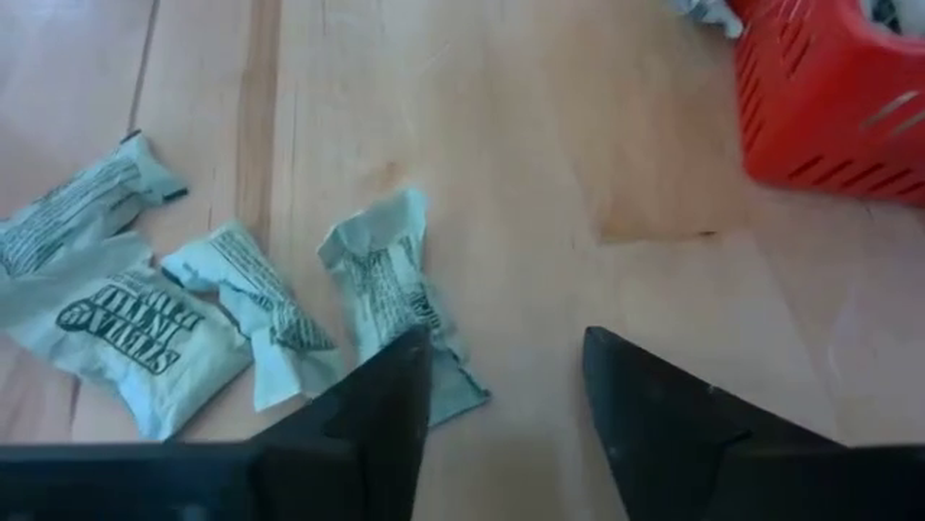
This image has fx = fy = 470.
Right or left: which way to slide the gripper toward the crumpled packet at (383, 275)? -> left
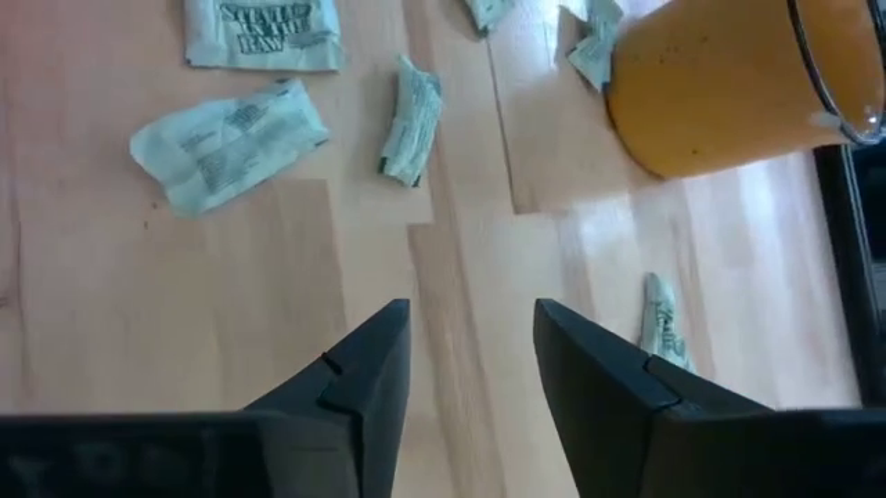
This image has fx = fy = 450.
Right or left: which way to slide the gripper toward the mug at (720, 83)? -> right
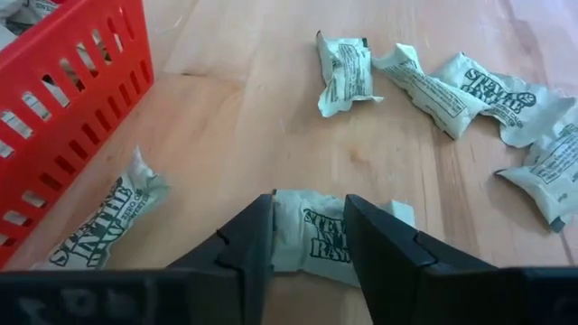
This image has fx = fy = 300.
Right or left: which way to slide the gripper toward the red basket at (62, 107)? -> left
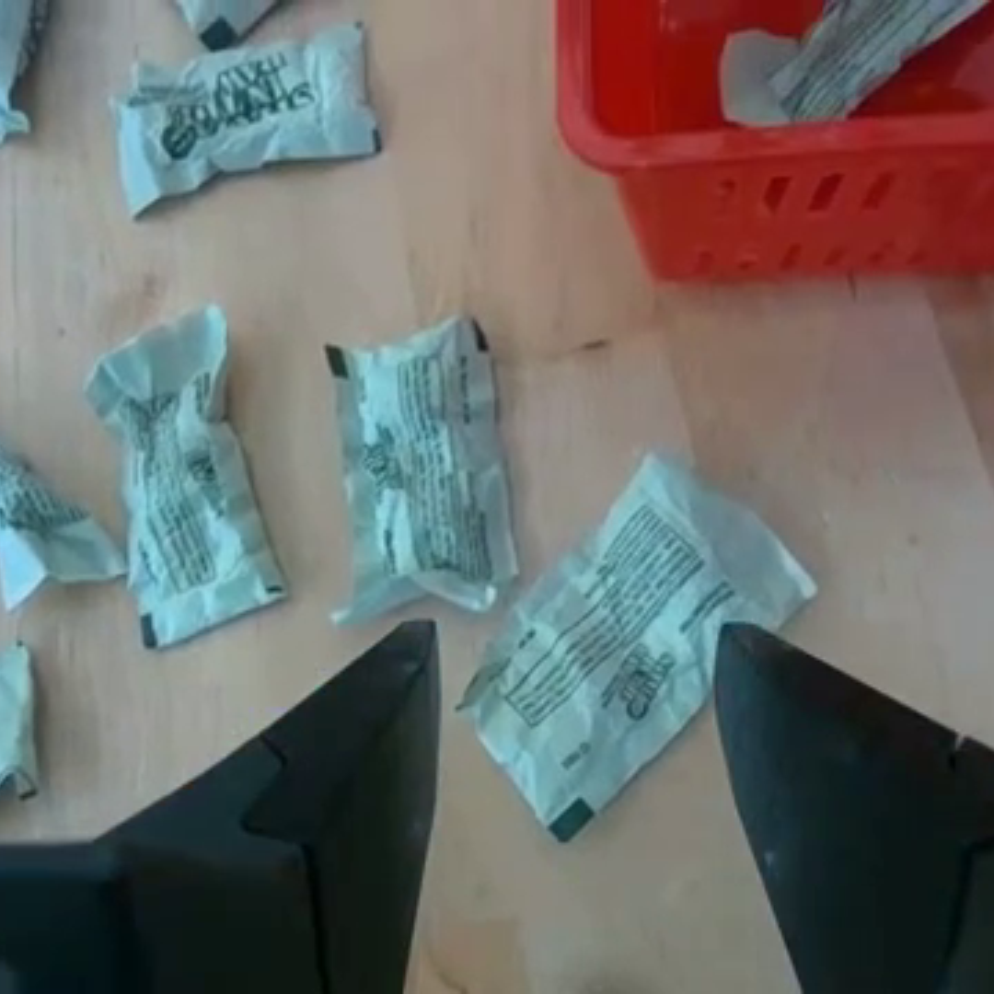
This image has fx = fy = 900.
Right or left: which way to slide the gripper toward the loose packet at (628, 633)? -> right
